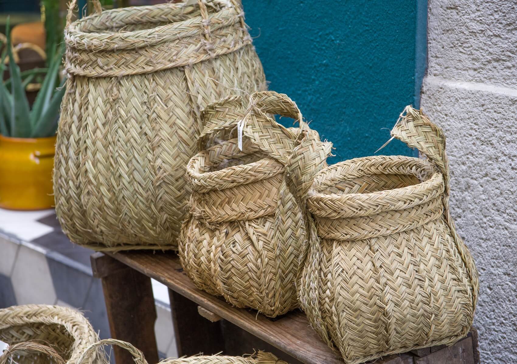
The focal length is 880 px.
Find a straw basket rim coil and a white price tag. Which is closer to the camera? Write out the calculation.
Straw basket rim coil: pixel (375, 198), depth ≈ 101.3 cm
White price tag: pixel (240, 134), depth ≈ 114.8 cm
Comparison: 101.3 < 114.8
Closer to the camera: straw basket rim coil
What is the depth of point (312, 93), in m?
1.572
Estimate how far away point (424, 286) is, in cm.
102.0
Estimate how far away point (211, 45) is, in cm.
129.0
